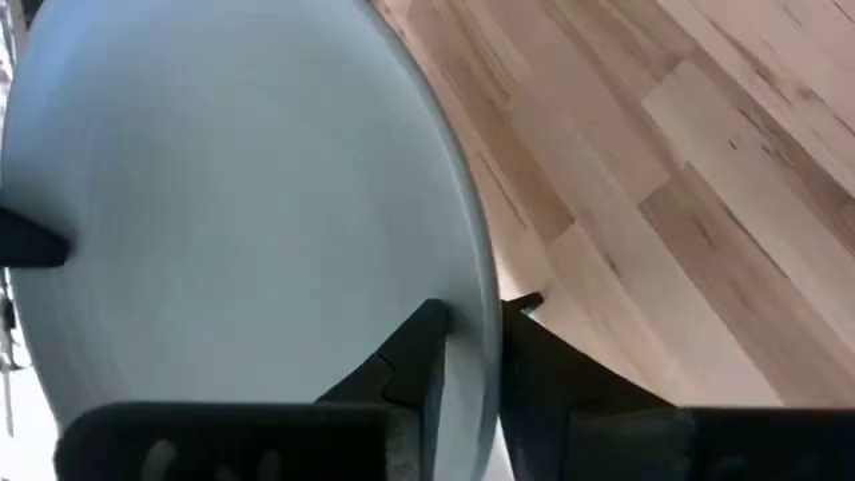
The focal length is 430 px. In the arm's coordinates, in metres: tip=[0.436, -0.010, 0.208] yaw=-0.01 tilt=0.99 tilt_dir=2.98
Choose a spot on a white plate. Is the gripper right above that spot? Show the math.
White plate: at (233, 151)
Where the gripper would land: (793, 229)
Offset right in the picture ≈ -0.071 m
Offset up in the picture ≈ 0.041 m
Picture right, in the arm's axes = (cos(yaw), sin(yaw)) = (cos(-0.01), sin(-0.01)) = (1.000, -0.010)
Picture up, in the arm's axes = (-sin(yaw), cos(yaw)) = (0.010, 1.000)
Move = offset right * picture right + offset up * picture up = -0.071 * (1.000, -0.010) + 0.041 * (0.010, 1.000) = (-0.071, 0.042) m
Target = tip + move = (0.436, -0.010) + (-0.071, 0.042) = (0.365, 0.032) m
Distance to move = sqrt((-0.071)^2 + 0.042^2) = 0.082 m
Lined up (within 0.02 m)? 0.082 >= 0.02, so no
